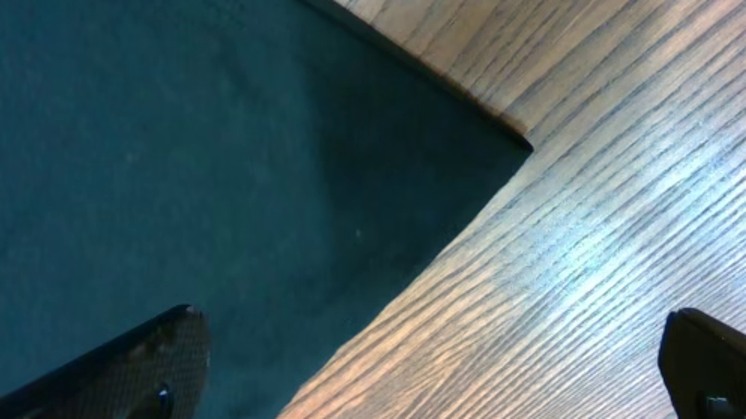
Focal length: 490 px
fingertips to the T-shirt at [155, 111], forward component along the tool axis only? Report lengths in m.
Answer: Only counting the approach direction, the T-shirt at [155, 111] is forward of the fingertip plane by 0.104 m.
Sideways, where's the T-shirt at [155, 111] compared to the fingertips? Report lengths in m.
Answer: The left/right gap between the gripper fingers and the T-shirt at [155, 111] measures 0.108 m to the left.
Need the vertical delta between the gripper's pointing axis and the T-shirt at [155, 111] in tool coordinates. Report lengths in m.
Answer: In the gripper's frame, the T-shirt at [155, 111] sits relative to its pointing line, up or down, at 0.009 m up.
